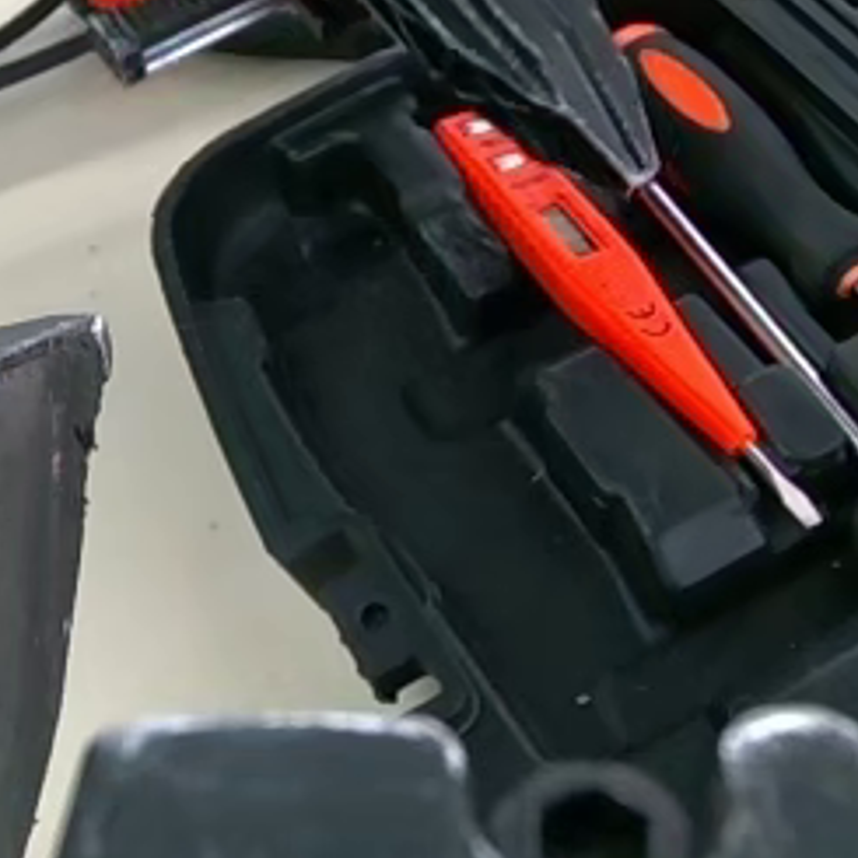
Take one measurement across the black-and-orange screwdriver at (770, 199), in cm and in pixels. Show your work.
Real size ≈ 1.9 cm
Opposite edges: (735, 233), (804, 168)
Size in the image = √((804 - 735)² + (233 - 168)²) = 95 px
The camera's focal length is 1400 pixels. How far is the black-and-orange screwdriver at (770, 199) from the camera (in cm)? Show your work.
Distance = focal length × real size / size in the image = 1400 × 1.9 / 95 = 28.0 cm
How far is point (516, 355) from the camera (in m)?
0.277
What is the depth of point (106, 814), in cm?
4.7
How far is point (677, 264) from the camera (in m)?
0.275
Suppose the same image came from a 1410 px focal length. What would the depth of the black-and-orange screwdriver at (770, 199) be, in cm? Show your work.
Distance = focal length × real size / size in the image = 1410 × 1.9 / 95 = 28.2 cm
